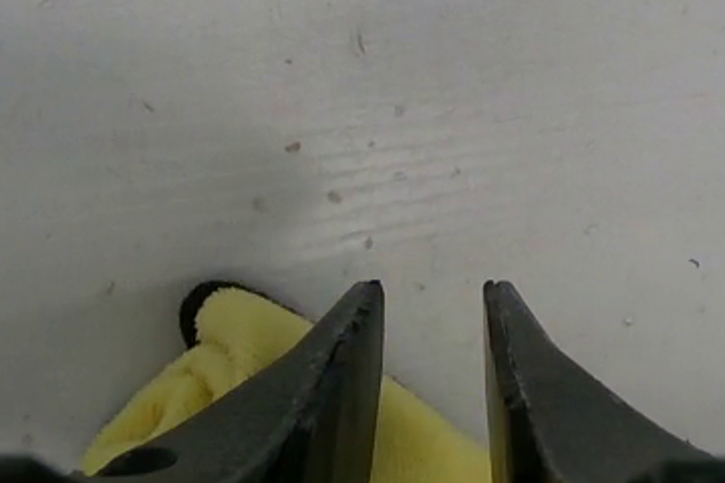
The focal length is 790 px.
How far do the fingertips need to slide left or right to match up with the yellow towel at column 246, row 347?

About 1.6 in to the left, I think.

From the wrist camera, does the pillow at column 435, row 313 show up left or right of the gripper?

I can't answer that: there isn't a pillow in the photo.

